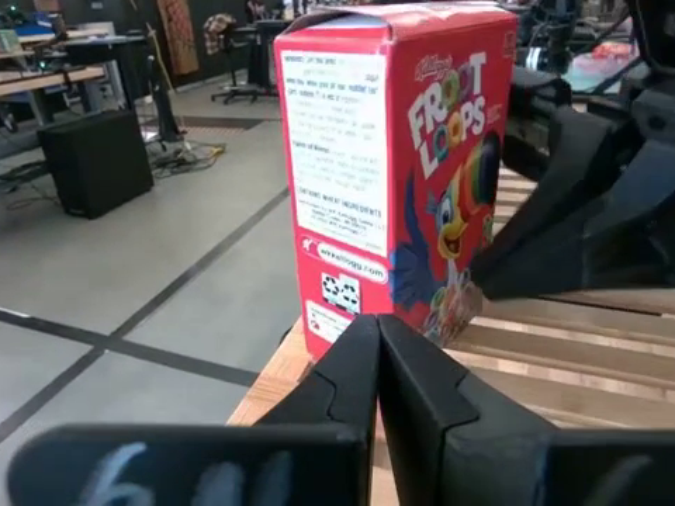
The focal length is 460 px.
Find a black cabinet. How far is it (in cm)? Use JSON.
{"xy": [97, 159], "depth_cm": 287.7}
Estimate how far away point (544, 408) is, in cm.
15.9
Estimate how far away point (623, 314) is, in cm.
20.1
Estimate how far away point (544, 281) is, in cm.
17.2
